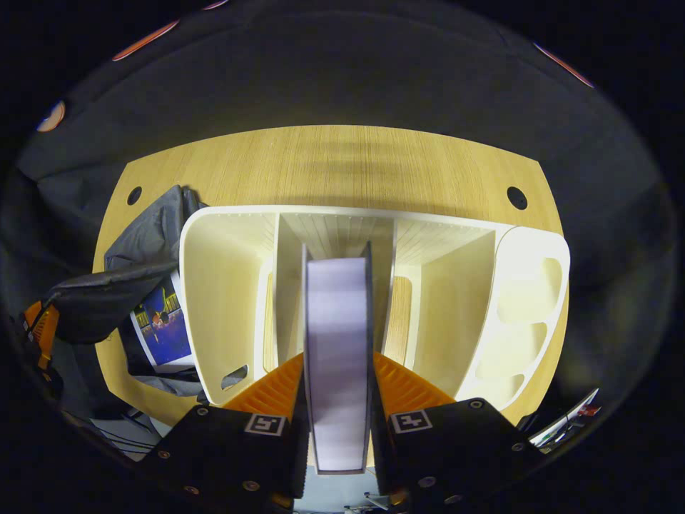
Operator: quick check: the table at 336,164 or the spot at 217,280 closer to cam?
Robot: The spot at 217,280 is nearer.
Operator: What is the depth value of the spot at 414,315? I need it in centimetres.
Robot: It's 30.4 cm away.
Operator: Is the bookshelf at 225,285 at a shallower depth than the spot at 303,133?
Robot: yes
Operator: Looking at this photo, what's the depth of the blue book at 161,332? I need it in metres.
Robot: I'd say 0.257 m.
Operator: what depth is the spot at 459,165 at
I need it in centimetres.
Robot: It's about 37.5 cm away.
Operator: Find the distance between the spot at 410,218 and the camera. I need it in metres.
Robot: Around 0.152 m.
